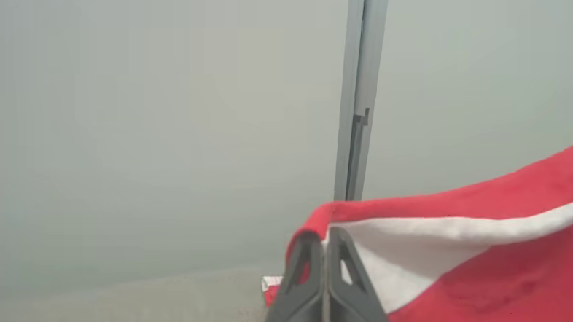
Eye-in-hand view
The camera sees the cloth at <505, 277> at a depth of 0.150 metres.
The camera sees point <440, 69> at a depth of 0.689 metres.
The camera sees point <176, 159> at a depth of 0.584 metres.
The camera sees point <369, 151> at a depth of 0.705 metres.
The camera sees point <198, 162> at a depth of 0.597 metres.
